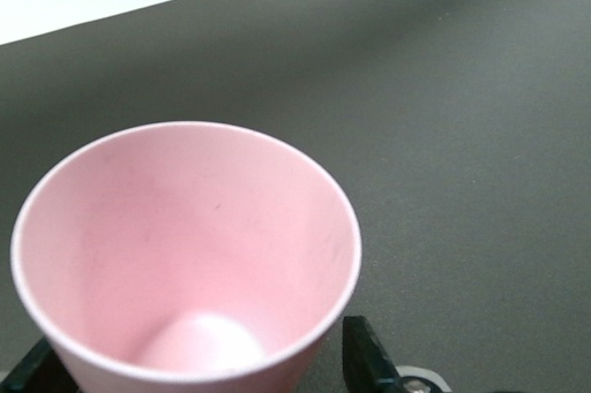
Query: How far are the pincers' tips from the pink cup located at (186, 254)?
Result: I estimate 4.1 cm.
